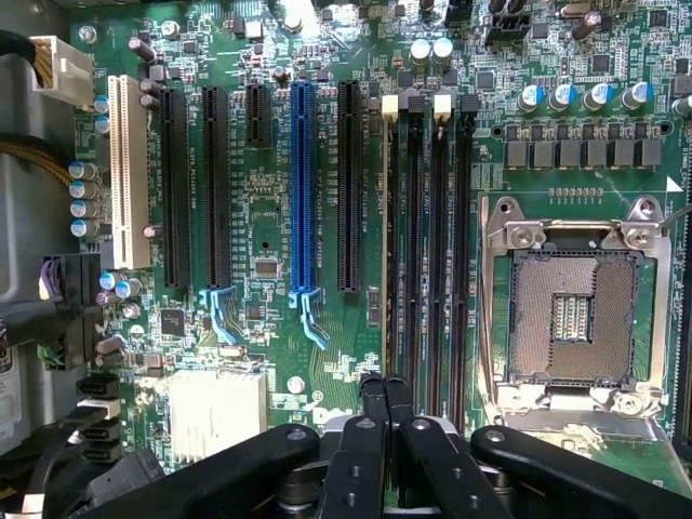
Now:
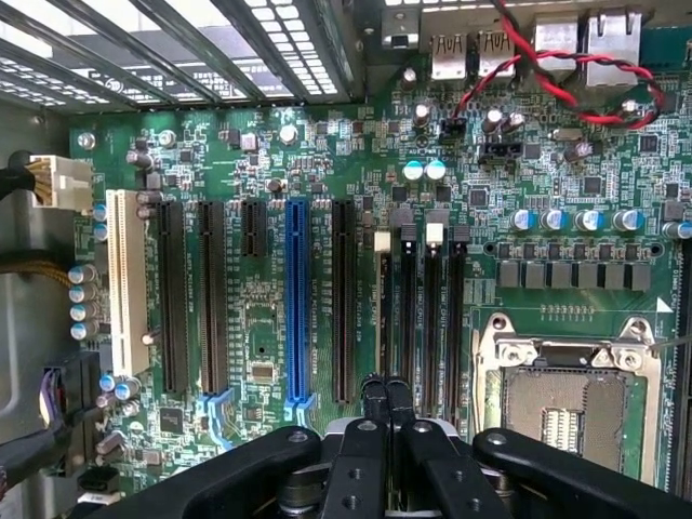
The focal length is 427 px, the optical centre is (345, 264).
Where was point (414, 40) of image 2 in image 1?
out of view
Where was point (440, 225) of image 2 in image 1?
[448, 96]
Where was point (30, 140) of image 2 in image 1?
[30, 27]
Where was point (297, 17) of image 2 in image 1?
out of view
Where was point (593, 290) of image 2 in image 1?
[602, 170]
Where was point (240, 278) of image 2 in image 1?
[244, 171]
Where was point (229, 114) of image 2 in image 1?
[234, 3]
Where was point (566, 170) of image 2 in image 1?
[573, 49]
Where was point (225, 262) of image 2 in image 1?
[229, 155]
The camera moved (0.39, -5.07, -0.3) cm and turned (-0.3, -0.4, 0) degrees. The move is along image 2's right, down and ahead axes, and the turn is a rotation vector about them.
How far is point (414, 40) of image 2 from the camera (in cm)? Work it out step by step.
Same point in image 1: out of view, so can't triangulate
Estimated depth ≈ 15.5 cm
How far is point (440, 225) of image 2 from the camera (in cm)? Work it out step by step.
Same point in image 1: (448, 96)
Lens distortion: small
Corrected for the turn = (448, 96) rotated by (0.3, 0.4, 0) degrees = (451, 93)
Disparity in y = 93 - 225 = -132 px
Pixels from centre = 93 - 264 = -171 px
Depth = (focal length * move down - pixels from centre * move ahead) / disparity = (427 * (-5.07) - (-171) * (-0.3)) / (-132) = (-2164.89 - 51.3) / (-132) = -2216.19 / (-132) = 16.8 cm
